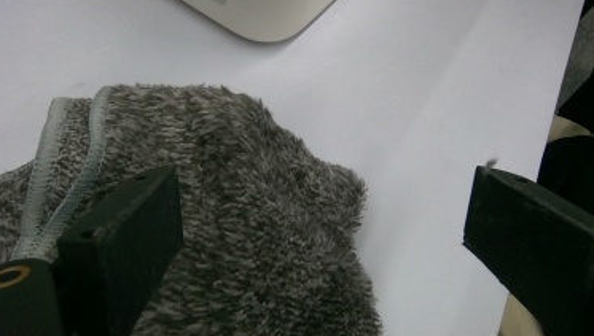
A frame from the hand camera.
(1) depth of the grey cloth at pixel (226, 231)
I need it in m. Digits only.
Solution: 0.112
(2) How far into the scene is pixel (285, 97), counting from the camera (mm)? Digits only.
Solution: 211
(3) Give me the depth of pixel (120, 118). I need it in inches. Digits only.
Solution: 5.1
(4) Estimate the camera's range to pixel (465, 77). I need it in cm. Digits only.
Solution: 24.4
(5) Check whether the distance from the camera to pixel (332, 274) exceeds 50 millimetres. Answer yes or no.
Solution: yes
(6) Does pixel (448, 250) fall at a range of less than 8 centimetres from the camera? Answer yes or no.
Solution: no
